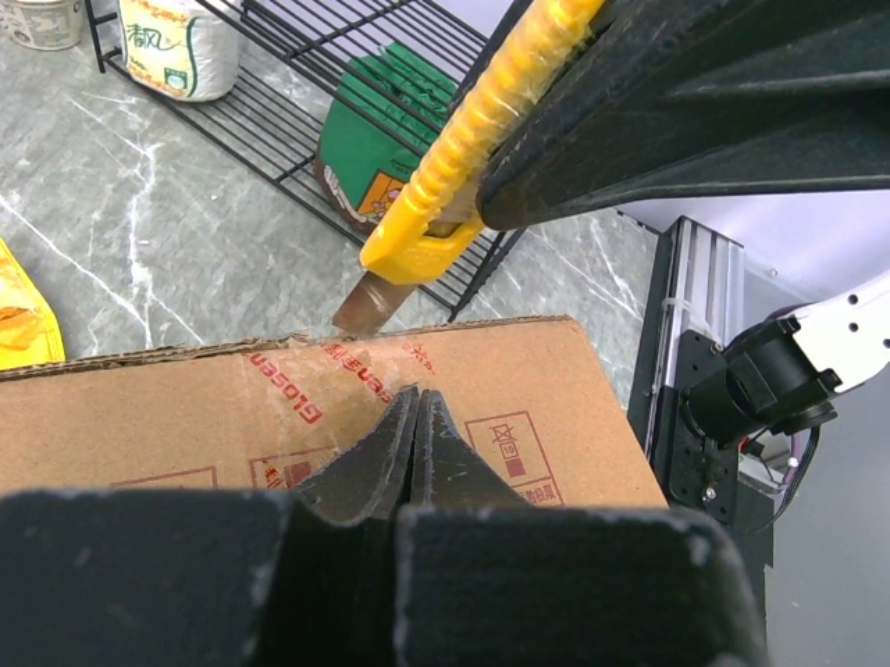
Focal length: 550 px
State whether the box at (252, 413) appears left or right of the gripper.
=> left
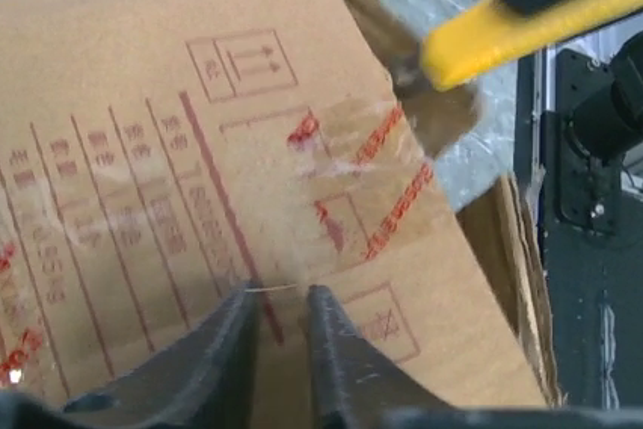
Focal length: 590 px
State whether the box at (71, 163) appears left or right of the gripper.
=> left
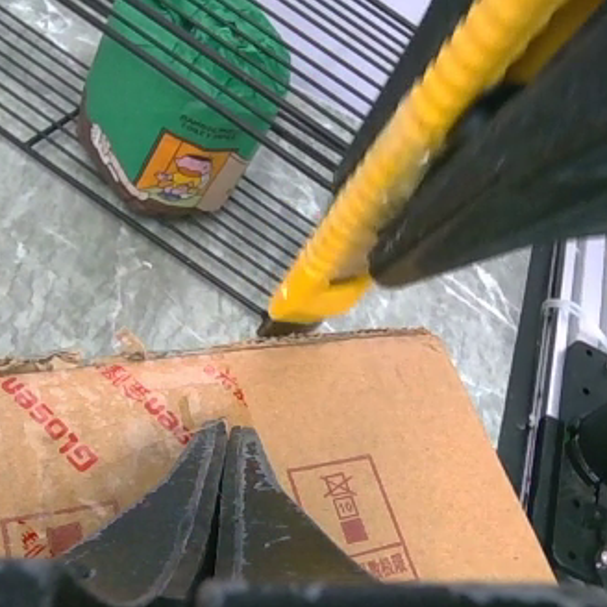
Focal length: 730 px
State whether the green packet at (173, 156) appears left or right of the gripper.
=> left
